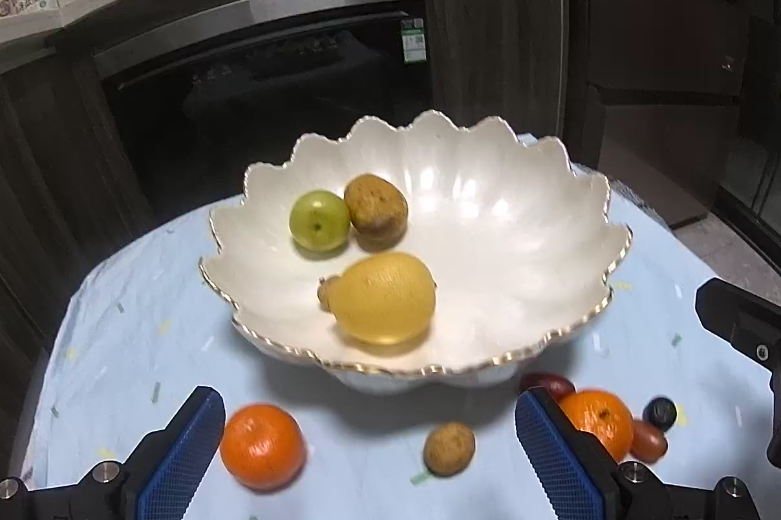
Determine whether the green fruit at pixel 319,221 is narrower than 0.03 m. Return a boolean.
false

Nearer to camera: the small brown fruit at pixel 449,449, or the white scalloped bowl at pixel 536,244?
the small brown fruit

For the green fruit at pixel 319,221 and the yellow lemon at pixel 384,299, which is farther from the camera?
the green fruit

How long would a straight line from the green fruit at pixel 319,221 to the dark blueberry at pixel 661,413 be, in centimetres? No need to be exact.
about 27 cm

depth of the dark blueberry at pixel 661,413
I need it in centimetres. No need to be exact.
about 17 cm

